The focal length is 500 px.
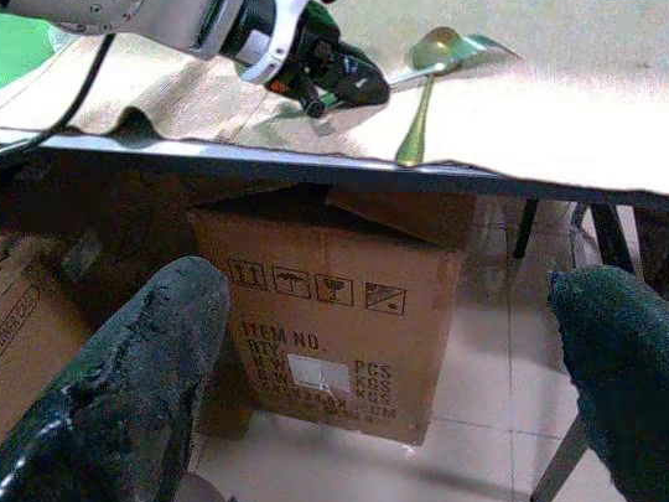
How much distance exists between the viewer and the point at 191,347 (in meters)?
0.081

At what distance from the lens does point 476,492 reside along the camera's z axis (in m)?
0.805

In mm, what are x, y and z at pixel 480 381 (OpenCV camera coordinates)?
(272, 244, 926)

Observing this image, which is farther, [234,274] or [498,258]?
[498,258]

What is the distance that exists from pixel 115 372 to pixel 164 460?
16mm

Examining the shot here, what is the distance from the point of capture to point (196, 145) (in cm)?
35.0

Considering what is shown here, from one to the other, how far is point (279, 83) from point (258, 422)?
731mm

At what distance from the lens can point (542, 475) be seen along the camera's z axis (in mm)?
809

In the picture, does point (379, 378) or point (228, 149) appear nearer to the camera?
point (228, 149)

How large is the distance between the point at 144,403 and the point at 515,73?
1.314 ft

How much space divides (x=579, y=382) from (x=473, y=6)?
0.484 meters

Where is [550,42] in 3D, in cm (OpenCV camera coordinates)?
(18.8, -18.1, 42.4)

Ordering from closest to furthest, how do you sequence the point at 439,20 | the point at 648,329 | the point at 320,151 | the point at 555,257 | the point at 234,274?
1. the point at 648,329
2. the point at 320,151
3. the point at 439,20
4. the point at 234,274
5. the point at 555,257

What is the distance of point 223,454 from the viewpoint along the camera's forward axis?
2.902 feet

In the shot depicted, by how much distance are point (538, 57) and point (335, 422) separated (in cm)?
67.8

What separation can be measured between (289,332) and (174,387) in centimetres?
62.9

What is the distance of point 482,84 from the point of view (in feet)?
1.256

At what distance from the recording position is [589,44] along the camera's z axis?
1.380ft

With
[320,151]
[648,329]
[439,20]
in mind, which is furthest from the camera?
[439,20]

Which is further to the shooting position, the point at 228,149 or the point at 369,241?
the point at 369,241

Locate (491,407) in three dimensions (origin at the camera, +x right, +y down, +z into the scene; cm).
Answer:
(28.2, 28.2, 89.3)

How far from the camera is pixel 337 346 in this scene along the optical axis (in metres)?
0.685

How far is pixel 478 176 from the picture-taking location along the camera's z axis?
0.309 metres
